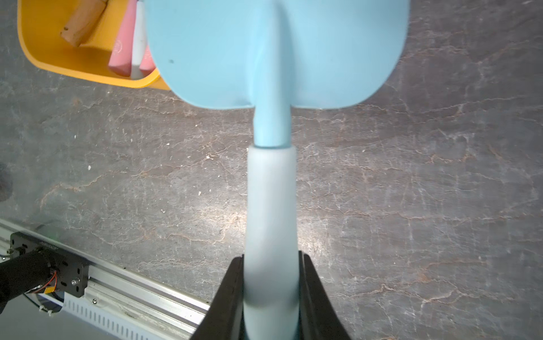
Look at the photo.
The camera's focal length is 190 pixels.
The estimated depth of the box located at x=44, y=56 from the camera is 10.7 inches.
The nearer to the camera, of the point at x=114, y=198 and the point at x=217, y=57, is the point at x=217, y=57.
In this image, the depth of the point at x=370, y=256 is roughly 9.7 inches.
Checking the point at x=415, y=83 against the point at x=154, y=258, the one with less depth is the point at x=415, y=83.
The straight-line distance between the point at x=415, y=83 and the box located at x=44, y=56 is 19.7 inches.
